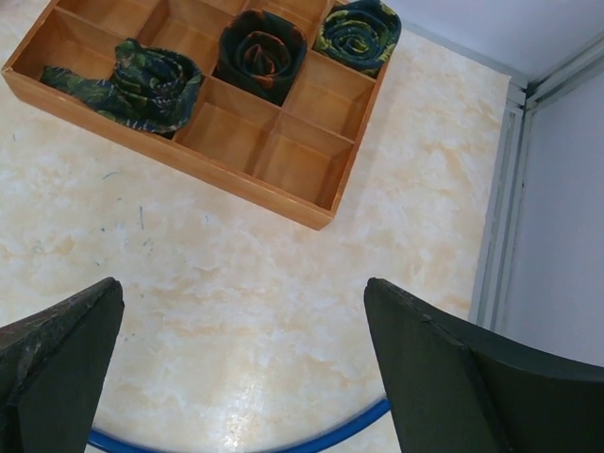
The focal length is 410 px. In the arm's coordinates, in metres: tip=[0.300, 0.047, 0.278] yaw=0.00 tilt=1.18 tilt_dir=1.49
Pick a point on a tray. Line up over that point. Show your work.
Tray: at (272, 151)
Going straight down, the gripper lands at: (199, 331)
Offset right in the picture ≈ 0.072 m
Offset up in the picture ≈ 0.193 m
Picture right, in the arm's axes = (cos(yaw), sin(yaw)) = (cos(0.00), sin(0.00)) = (1.000, 0.000)
Picture up, in the arm's axes = (-sin(yaw), cos(yaw)) = (0.000, 1.000)
Move = offset right × picture right + offset up × picture up = 0.072 × (1.000, 0.000) + 0.193 × (0.000, 1.000) = (0.072, 0.193) m
New position = tip + move = (0.300, 0.047) + (0.072, 0.193) = (0.372, 0.240) m
Length of the move = √(0.072² + 0.193²) = 0.206 m
Lined up already (within 0.02 m)? 0.206 ≥ 0.02, so no
